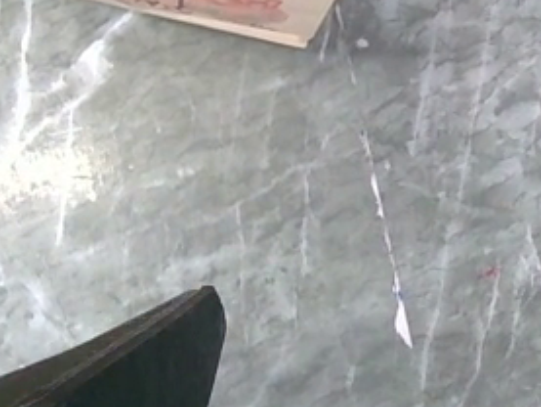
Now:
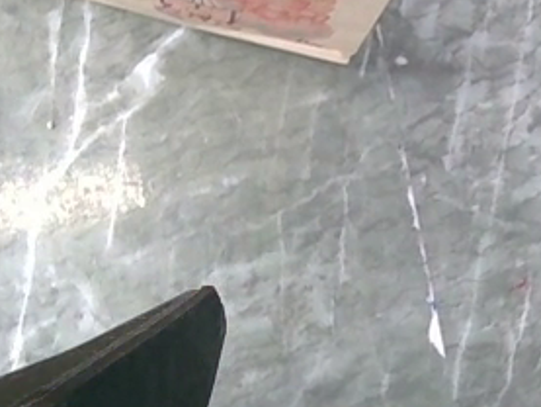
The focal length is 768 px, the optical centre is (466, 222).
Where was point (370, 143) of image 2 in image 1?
[331, 130]
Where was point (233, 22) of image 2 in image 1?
[182, 7]
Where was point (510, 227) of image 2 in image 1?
[478, 214]
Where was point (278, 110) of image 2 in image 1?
[234, 97]
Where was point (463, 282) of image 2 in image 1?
[430, 271]
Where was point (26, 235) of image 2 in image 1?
out of view
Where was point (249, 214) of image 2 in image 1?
[205, 206]
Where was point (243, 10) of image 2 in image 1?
out of view
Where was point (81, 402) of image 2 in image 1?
on the gripper
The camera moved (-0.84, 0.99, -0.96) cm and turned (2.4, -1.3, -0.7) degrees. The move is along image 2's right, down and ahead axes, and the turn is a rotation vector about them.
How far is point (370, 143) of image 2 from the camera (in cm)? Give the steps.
Match in image 1: (331, 130)
Lens distortion: small
Corrected for the turn = (331, 130) rotated by (-2.4, 1.3, 0.7) degrees = (350, 161)
Disparity in x = 350 - 370 = -20 px
Pixels from centre = 350 - 466 = -116 px
Depth = (focal length * move right - pixels from centre * move ahead) / disparity = (768 * (-0.84) - (-116) * (-0.96)) / (-20) = (-645.12 - 111.36) / (-20) = -756.48 / (-20) = 37.8 cm
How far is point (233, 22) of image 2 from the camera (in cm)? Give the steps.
Match in image 1: (182, 7)
Lens distortion: small
Corrected for the turn = (182, 7) rotated by (-2.4, 1.3, 0.7) degrees = (207, 40)
Disparity in x = 207 - 233 = -26 px
Pixels from centre = 207 - 466 = -259 px
Depth = (focal length * move right - pixels from centre * move ahead) / disparity = (768 * (-0.84) - (-259) * (-0.96)) / (-26) = (-645.12 - 248.64) / (-26) = -893.76 / (-26) = 34.4 cm
